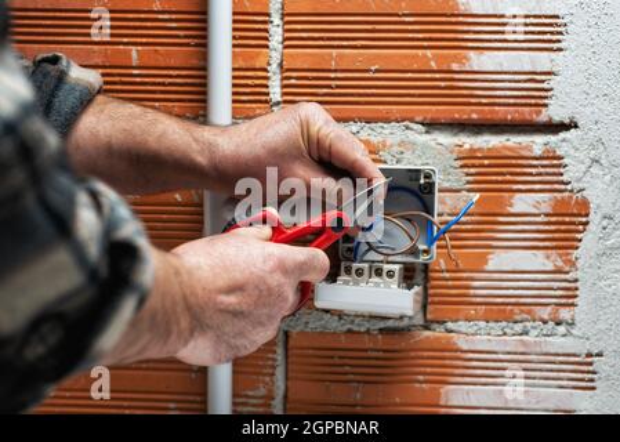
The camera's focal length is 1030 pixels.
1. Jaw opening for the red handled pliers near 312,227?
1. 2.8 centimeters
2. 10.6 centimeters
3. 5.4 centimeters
3
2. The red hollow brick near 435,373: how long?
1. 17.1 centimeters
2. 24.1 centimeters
2
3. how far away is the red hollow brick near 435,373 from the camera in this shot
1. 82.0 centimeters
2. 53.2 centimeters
1
